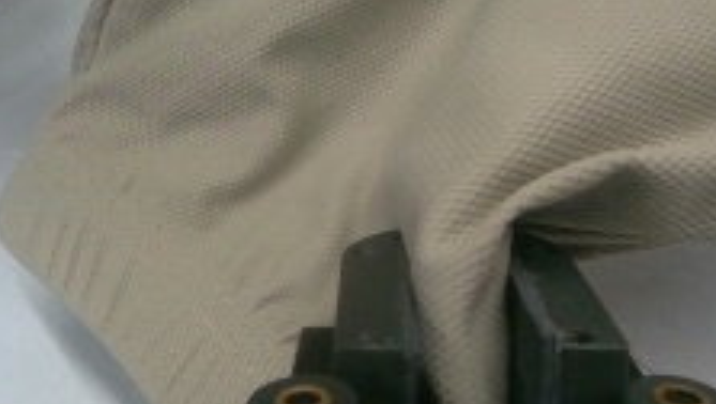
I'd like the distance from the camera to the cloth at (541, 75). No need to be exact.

87 millimetres

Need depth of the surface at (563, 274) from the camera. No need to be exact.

87 millimetres

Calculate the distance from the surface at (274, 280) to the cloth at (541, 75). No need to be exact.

75 millimetres

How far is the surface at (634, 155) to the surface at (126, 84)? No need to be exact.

115 millimetres

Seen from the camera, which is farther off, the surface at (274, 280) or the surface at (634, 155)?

The surface at (274, 280)

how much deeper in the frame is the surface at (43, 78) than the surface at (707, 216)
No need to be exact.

183 millimetres

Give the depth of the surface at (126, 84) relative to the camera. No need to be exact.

158 millimetres

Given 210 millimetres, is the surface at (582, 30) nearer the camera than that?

Yes

